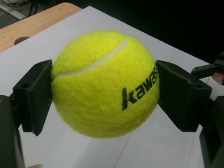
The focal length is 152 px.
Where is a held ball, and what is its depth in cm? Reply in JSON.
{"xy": [104, 84], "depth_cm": 6.2}
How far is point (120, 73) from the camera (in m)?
0.062
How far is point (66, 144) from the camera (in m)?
0.222
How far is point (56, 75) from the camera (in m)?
0.076
